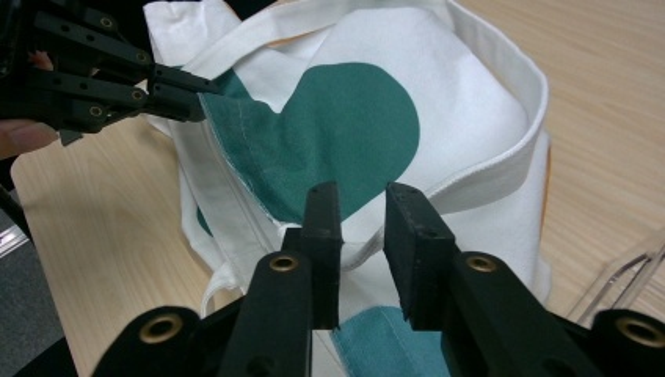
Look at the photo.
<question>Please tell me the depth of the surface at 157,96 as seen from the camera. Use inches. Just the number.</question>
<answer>7.6</answer>
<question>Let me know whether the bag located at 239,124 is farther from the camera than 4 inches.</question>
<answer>Yes.</answer>
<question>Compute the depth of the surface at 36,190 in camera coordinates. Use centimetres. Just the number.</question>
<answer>32.7</answer>
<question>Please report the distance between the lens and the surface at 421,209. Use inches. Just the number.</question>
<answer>3.4</answer>
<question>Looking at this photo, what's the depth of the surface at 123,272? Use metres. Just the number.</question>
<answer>0.264</answer>
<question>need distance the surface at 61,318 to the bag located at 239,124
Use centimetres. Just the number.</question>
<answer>20.4</answer>
